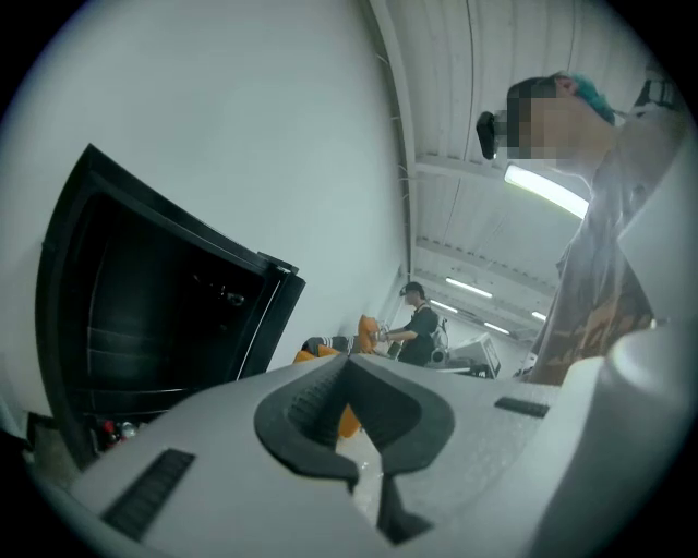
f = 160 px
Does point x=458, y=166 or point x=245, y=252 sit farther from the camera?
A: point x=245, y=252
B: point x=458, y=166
B
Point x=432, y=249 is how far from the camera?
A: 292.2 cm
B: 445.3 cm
A
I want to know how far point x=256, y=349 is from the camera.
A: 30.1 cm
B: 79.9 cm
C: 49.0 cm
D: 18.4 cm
A
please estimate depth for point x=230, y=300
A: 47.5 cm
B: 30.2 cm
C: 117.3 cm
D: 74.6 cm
B
